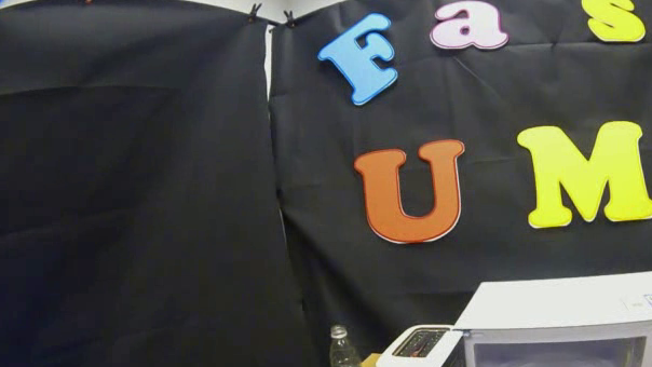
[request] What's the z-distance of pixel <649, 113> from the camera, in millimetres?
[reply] 574mm
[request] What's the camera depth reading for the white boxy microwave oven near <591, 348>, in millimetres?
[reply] 411mm
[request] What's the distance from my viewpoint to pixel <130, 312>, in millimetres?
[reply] 719mm
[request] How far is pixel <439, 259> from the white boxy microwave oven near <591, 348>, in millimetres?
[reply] 452mm
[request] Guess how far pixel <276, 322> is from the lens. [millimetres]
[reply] 898mm
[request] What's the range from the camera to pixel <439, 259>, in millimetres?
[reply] 812mm
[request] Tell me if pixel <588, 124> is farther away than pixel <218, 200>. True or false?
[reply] False
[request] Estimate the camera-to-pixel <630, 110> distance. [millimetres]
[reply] 604mm
